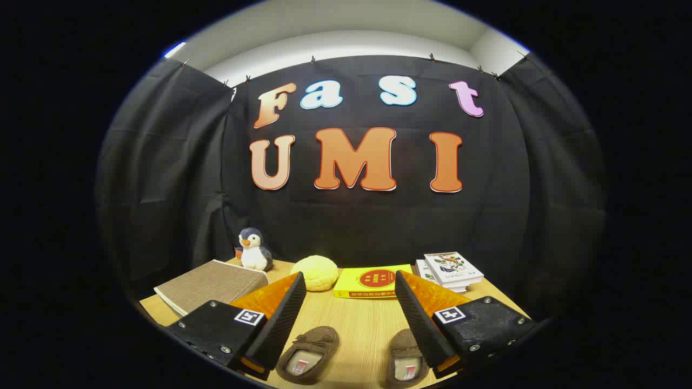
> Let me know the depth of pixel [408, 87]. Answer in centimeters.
66.6 centimeters
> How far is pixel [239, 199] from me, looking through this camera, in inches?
35.4 inches
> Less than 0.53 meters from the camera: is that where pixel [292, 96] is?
Nope
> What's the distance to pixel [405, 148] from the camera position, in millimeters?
699 millimeters
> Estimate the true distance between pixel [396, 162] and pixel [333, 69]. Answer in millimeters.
738 millimeters
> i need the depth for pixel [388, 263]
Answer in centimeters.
74.0 centimeters
